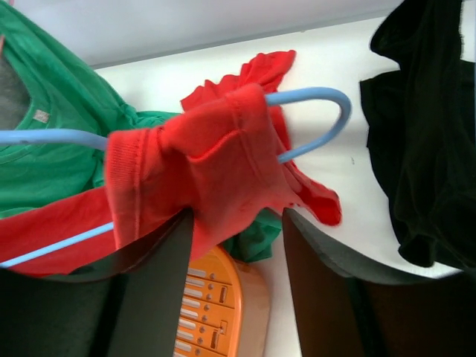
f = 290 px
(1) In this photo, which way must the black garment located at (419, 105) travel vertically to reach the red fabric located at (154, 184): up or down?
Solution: down
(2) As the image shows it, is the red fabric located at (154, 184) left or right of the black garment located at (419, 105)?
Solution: left
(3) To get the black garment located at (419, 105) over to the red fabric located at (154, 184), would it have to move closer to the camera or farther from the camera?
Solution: closer
